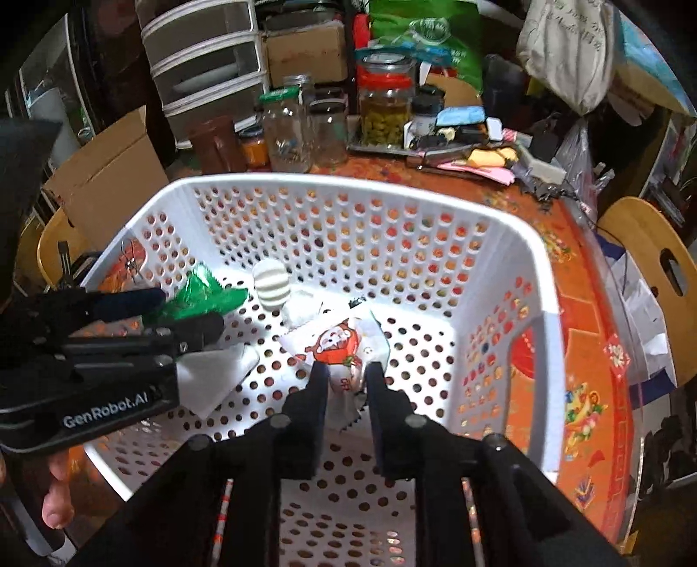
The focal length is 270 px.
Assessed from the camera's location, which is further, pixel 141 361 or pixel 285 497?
pixel 285 497

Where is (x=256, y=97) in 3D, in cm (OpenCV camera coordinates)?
(-17.8, -40.6, 40.2)

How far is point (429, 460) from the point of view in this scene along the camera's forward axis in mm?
61

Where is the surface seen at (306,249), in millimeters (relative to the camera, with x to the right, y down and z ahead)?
(-34, -43, 225)

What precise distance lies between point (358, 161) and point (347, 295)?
0.294 metres

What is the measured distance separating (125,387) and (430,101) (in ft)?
1.901

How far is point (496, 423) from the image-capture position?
4.42 inches

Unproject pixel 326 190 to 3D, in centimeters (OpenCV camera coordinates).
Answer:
(-1.3, -7.4, 17.0)

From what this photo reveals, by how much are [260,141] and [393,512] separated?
1.707ft

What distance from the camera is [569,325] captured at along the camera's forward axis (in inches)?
8.75

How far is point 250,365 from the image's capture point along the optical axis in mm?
209

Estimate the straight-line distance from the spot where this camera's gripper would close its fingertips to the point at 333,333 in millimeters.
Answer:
22

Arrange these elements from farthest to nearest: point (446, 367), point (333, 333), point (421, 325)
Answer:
point (421, 325) > point (446, 367) > point (333, 333)

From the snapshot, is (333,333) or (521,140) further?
(521,140)

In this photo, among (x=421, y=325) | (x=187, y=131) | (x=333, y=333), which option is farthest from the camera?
(x=187, y=131)

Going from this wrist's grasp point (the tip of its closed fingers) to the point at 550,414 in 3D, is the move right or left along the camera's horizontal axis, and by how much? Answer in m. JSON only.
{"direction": "right", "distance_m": 0.078}

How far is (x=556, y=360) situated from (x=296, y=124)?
16.14 inches

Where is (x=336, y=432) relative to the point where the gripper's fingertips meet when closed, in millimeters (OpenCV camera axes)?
(-8, 61, 49)

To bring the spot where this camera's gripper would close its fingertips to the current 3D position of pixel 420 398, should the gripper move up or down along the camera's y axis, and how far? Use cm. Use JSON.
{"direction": "down", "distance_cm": 4.0}

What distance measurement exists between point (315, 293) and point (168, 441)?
0.618 ft

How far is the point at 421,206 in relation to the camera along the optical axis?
0.507 ft

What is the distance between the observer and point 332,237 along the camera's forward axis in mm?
208

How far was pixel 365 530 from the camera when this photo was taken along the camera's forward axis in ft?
0.418

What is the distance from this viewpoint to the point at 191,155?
0.451 m

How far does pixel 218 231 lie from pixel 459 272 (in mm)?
220

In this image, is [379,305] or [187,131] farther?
[187,131]

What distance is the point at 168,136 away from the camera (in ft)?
1.566
